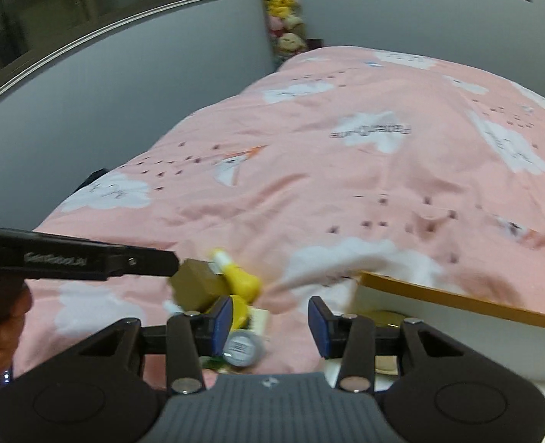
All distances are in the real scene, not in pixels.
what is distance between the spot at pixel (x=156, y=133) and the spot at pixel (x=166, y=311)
134.9cm
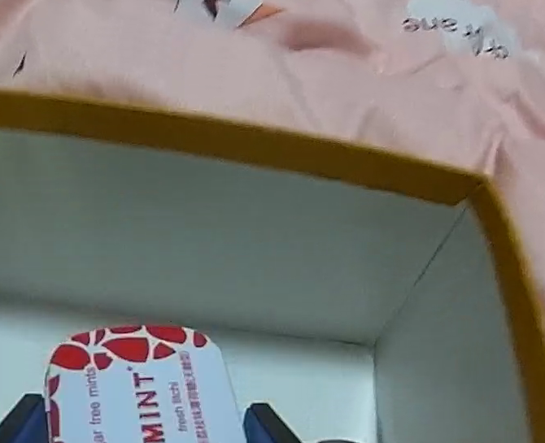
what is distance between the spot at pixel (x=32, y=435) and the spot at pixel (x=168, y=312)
15.6cm
